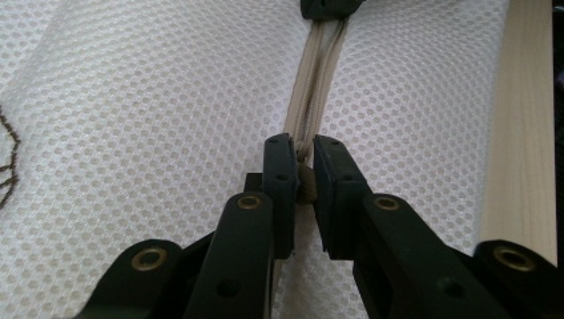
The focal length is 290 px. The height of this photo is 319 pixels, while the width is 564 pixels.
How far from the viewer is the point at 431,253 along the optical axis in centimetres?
5.4

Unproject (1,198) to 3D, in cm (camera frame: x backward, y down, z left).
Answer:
(-10.6, 1.4, 10.4)

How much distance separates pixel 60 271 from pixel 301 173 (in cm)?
9.2

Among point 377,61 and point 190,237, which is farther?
point 377,61

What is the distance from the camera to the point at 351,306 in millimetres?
106

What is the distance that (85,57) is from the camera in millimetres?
123

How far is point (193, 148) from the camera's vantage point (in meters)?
0.117

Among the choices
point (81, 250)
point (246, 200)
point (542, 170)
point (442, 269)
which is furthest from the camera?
point (542, 170)

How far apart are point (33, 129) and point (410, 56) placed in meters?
0.166

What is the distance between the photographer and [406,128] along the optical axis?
12.7 cm

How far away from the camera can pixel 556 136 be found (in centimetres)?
14.3

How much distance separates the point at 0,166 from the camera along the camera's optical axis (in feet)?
0.358

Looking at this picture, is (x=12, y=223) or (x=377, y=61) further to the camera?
(x=377, y=61)

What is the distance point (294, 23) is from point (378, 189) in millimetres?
87

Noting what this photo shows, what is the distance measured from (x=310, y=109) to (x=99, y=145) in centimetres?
8.7

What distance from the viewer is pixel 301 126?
0.118 metres

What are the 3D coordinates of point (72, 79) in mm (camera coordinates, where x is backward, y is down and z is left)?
(-120, -34, 88)
